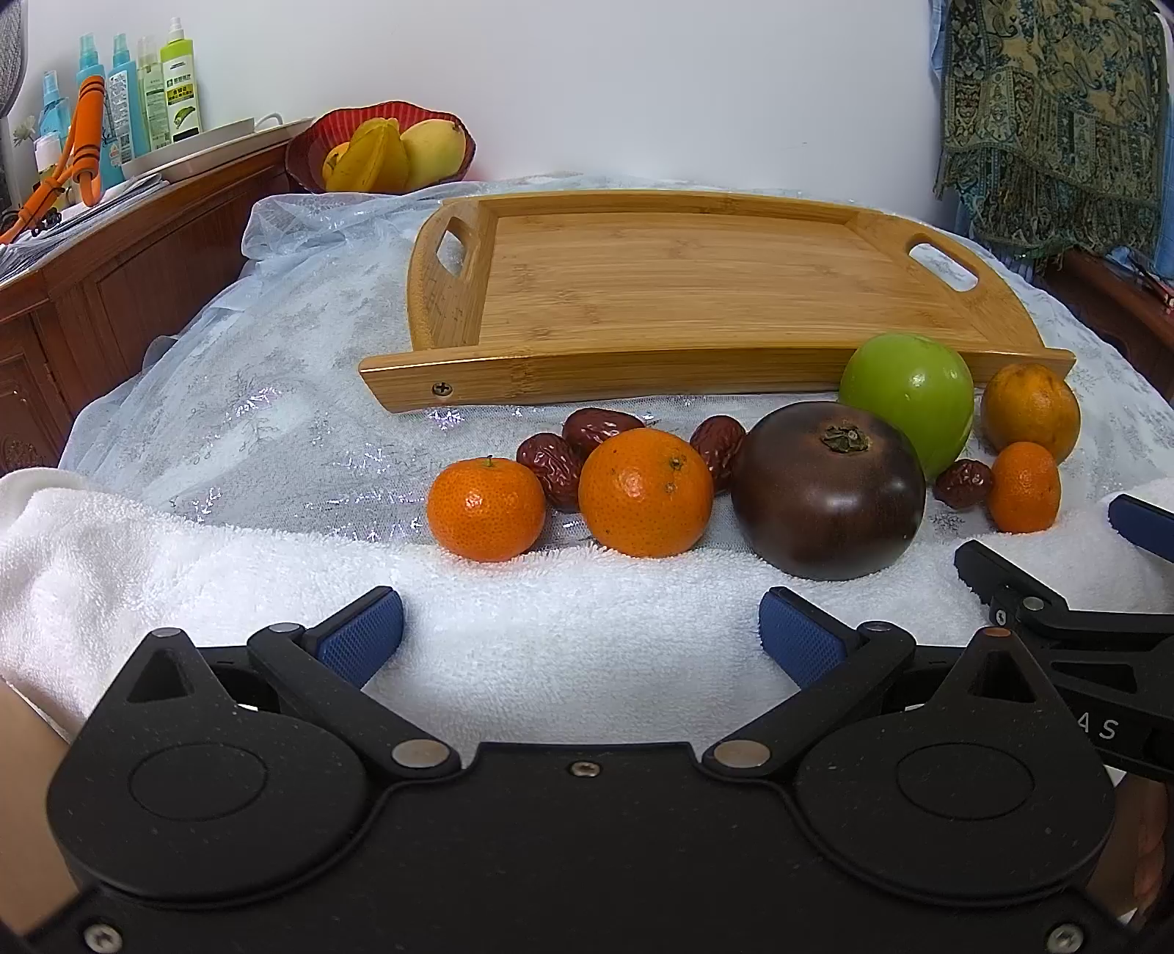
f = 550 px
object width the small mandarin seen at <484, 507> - 3.6 cm
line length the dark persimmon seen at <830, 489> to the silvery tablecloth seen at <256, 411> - 24.8 cm
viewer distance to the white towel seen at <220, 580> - 15.0 cm
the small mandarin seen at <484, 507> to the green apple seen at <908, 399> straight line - 15.1 cm
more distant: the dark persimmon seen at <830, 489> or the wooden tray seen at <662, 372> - the wooden tray
